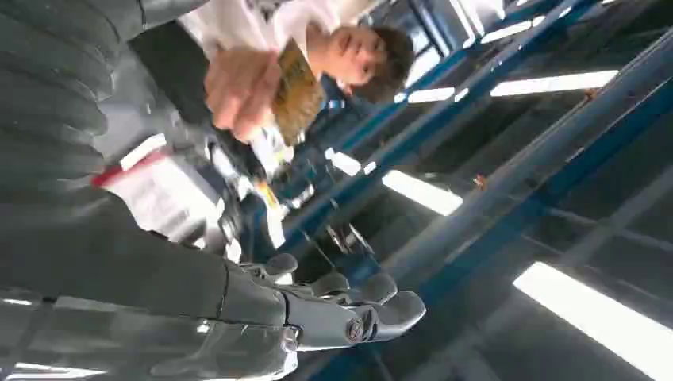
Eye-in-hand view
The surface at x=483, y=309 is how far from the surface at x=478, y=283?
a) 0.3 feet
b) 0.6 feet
b)
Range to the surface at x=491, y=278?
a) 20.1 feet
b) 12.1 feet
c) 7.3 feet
c)
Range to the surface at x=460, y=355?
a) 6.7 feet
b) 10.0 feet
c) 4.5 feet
a)
